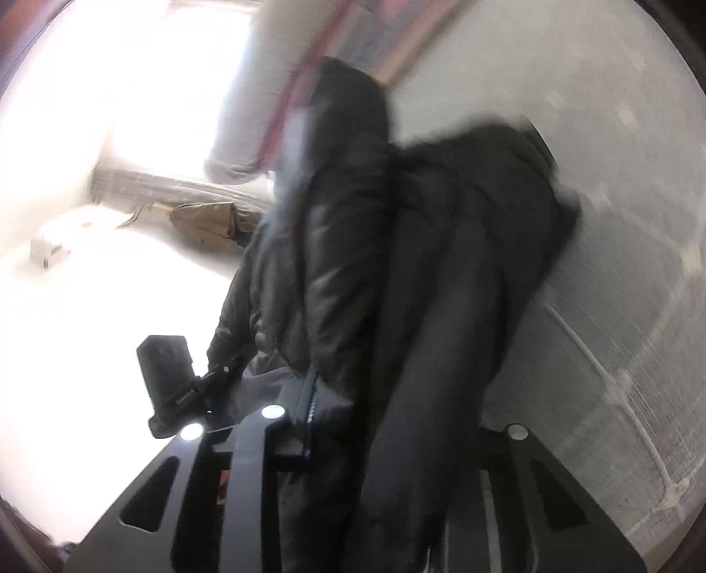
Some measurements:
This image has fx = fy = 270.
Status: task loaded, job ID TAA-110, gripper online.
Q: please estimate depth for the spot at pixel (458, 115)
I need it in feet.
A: 0.9
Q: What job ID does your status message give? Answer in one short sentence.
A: The job ID is TAA-110.
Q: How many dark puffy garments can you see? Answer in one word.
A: One
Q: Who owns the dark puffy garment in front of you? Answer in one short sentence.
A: I can't tell who owns it from the photo.
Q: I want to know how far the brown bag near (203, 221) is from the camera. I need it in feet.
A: 6.1
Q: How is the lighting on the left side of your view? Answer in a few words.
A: Very bright and overexposed.
